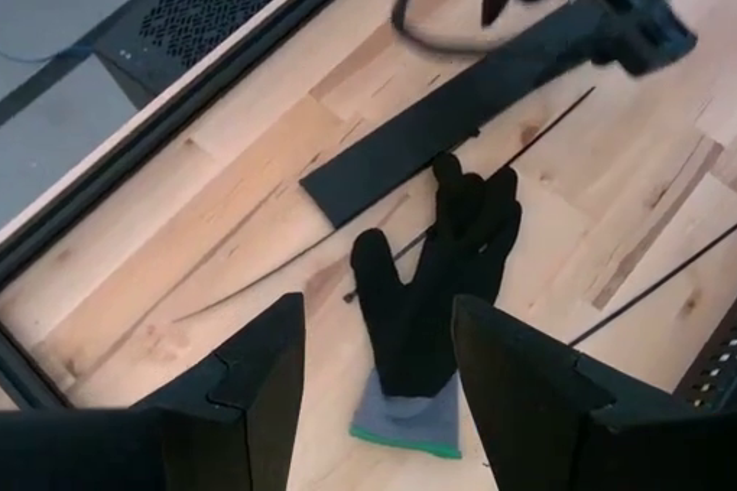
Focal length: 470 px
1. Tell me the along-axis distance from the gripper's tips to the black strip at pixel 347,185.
28.8 cm
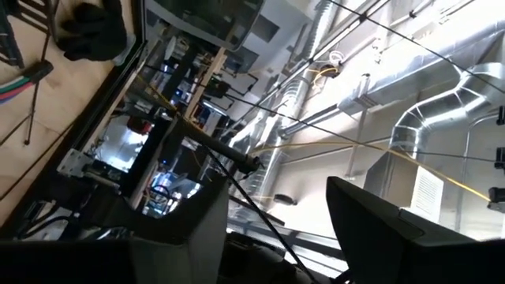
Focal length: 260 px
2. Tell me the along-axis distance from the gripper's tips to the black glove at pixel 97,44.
33.7 cm
